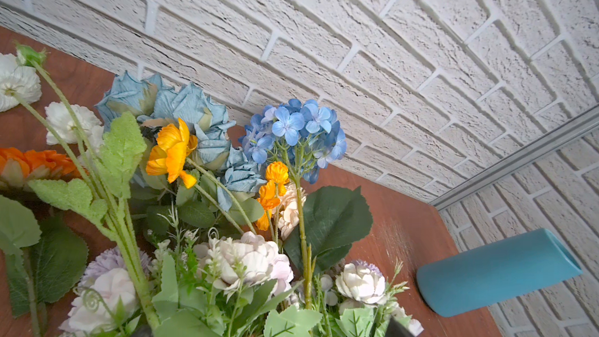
- Which side of the green stem at 36,333 is its far side from the gripper, left or right, as the camera sees it? Answer in JSON.
- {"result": "left"}
- Is the green stem at 36,333's pixel x-coordinate less than half the image width? Answer in JSON.
- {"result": "yes"}
